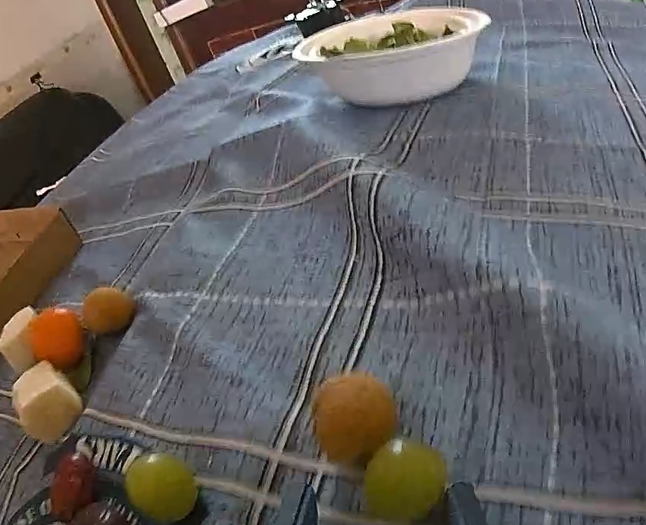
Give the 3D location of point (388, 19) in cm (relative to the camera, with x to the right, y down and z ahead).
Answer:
(5.0, -22.6, 38.3)

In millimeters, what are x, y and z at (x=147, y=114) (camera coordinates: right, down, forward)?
(-233, -206, 573)

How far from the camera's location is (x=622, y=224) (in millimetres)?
179

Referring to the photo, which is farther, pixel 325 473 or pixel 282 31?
pixel 282 31

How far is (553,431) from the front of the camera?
4.65 inches

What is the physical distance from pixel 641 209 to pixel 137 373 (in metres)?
0.245

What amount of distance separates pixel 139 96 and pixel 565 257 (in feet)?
6.432

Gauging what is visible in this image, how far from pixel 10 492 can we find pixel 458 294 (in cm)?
22.3

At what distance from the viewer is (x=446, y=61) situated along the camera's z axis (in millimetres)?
300

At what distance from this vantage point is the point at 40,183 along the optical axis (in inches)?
47.25

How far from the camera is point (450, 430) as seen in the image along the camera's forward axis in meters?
0.131

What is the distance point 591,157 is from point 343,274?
0.154 m

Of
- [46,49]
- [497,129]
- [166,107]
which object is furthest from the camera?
[46,49]

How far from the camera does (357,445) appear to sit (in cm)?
12.4

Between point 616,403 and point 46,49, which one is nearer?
point 616,403

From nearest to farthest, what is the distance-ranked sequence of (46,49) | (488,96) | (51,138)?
(488,96) < (51,138) < (46,49)

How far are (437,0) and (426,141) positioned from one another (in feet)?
1.231

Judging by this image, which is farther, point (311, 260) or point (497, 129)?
point (497, 129)

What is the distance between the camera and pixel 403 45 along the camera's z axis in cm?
32.3

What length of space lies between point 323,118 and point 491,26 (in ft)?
0.994

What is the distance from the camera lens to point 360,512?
0.394 ft

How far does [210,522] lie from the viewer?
0.131 metres

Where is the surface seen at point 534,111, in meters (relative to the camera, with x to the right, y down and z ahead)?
(0.134, -0.108, 0.280)
